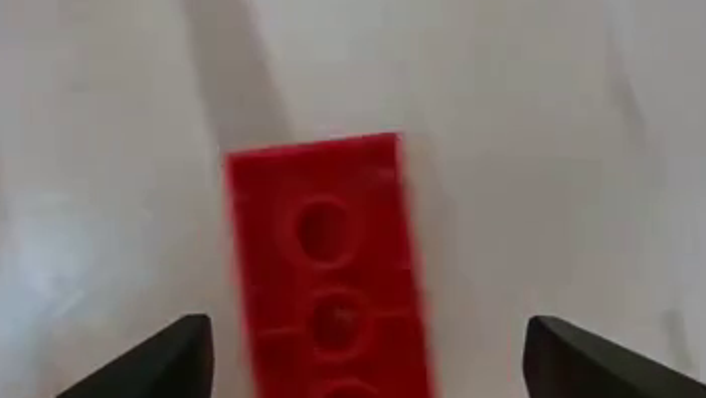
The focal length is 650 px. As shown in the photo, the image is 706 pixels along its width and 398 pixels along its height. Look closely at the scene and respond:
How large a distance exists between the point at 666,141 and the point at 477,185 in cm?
4.5

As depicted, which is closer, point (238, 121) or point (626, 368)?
point (626, 368)

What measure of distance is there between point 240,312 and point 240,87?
0.047m

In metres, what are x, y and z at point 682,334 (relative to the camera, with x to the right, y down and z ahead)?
(0.072, 0.030, 0.146)

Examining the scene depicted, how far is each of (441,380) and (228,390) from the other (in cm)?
4.4

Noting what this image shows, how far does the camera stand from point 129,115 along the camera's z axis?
132mm

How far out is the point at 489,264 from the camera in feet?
0.461

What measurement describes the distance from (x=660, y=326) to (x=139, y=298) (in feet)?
0.368

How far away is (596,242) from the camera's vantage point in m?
0.145

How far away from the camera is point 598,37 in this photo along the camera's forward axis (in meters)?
0.150

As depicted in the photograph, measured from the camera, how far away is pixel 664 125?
0.150 metres

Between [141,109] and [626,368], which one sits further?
[141,109]

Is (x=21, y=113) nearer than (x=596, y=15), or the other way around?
(x=21, y=113)

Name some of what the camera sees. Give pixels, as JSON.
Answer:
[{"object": "red brick", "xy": [338, 328]}]

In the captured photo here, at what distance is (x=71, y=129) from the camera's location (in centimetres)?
13.0

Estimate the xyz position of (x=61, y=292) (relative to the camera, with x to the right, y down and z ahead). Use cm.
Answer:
(-5.9, 1.9, 12.7)

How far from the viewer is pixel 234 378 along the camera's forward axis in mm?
130

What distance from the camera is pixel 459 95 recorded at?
14.3 centimetres
